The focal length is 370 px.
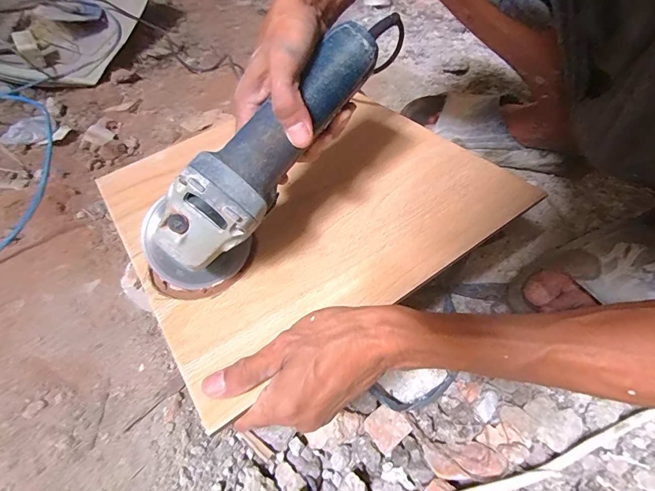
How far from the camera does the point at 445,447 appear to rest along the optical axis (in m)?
0.351

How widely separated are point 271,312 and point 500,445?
24.7 cm

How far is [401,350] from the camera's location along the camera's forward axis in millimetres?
258

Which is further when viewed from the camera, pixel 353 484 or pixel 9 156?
pixel 9 156

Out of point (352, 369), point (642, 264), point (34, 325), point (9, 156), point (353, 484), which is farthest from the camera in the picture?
point (9, 156)

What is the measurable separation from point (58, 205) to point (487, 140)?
2.187ft

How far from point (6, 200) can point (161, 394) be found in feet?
1.371

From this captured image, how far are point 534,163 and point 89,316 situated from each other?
643mm

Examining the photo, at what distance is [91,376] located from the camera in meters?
0.394

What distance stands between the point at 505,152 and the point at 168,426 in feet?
1.850

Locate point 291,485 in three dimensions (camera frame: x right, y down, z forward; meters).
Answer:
(-0.034, 0.222, 0.340)

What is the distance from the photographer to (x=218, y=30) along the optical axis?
1008 mm

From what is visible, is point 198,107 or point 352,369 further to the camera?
point 198,107

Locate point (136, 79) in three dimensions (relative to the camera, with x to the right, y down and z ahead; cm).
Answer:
(-45.2, -39.4, 86.4)

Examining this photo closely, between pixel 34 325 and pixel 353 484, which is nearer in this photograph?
pixel 353 484

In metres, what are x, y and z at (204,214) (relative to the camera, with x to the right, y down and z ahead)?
(-0.097, -0.024, 0.287)

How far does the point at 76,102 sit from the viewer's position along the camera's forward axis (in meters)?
0.790

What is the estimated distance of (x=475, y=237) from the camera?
14.30 inches

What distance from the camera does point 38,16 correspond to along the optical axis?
0.910m

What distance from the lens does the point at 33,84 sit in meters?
0.797

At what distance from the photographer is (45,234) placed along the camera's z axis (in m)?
0.523

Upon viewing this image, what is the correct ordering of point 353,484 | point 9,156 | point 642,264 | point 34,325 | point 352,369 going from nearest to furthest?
point 352,369, point 353,484, point 642,264, point 34,325, point 9,156

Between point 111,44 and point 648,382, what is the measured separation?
113.9 centimetres
